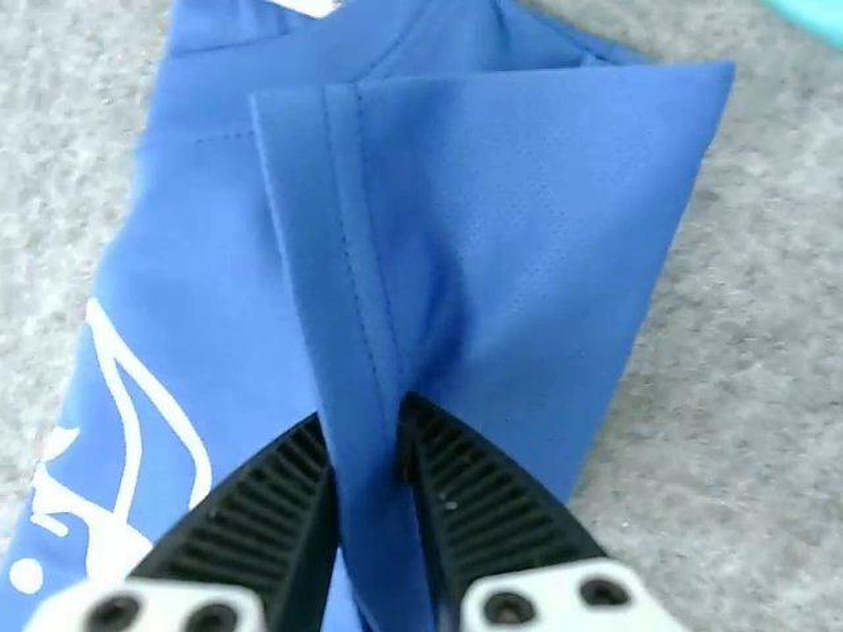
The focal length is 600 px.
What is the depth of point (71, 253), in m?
0.185
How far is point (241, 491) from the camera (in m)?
0.096
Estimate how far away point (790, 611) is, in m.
0.150
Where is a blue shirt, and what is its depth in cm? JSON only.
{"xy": [426, 196], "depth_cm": 13.0}
